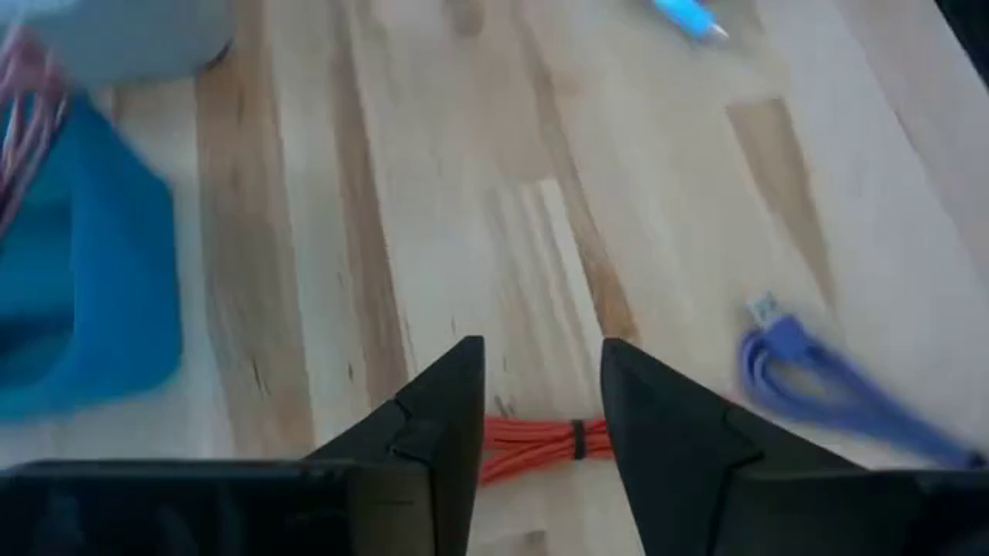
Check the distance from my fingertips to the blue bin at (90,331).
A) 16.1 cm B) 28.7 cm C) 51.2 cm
A
